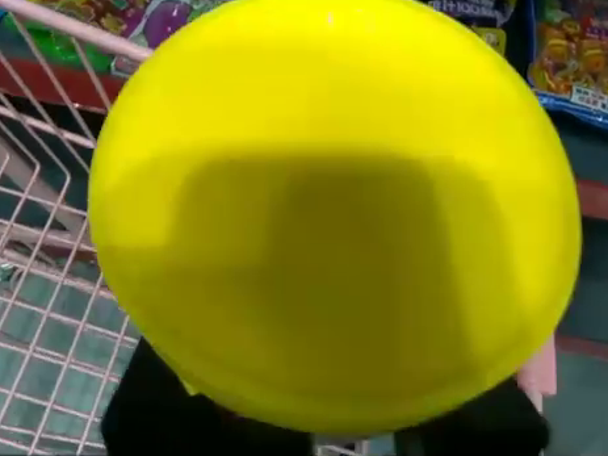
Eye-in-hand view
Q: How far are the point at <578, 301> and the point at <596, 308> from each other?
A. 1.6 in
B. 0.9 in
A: A. 1.6 in
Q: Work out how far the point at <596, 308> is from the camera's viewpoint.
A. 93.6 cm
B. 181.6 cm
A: A. 93.6 cm
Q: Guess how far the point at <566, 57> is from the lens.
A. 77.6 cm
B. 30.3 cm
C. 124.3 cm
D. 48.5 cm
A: D. 48.5 cm
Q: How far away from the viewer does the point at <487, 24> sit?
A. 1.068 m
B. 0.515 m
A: B. 0.515 m
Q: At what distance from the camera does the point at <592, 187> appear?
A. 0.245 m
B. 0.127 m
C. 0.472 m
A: C. 0.472 m
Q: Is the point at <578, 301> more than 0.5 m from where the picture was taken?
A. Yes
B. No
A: A. Yes
